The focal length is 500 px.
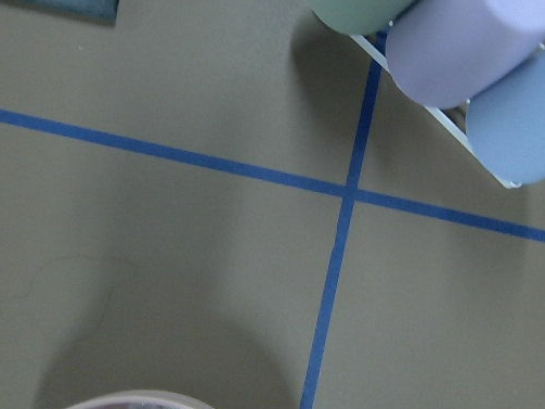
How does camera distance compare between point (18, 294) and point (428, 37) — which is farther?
point (18, 294)

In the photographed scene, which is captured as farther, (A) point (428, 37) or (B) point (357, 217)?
(B) point (357, 217)

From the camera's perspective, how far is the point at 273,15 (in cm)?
41.2

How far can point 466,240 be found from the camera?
40.6 cm

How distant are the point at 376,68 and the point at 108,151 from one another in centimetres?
22.9

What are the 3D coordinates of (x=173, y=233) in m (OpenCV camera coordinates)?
(-0.078, 0.023, 0.405)

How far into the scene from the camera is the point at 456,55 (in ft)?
0.957

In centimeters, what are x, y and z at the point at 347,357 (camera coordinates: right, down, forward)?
(6.0, 12.2, 40.2)

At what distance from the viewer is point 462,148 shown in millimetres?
409

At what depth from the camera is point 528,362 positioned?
1.321 ft

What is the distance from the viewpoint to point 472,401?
0.401 m

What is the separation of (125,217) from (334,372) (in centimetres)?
20.7

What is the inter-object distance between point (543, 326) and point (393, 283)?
0.129m

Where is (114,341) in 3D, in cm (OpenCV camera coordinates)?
(-12.3, 10.6, 40.1)

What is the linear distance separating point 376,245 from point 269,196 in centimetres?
9.6

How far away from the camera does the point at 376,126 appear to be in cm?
40.9

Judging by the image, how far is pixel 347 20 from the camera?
338mm

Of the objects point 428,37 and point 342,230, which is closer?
point 428,37

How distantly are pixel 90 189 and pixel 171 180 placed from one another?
2.51 inches

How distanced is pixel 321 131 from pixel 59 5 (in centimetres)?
23.2

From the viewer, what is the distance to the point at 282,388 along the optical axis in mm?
400
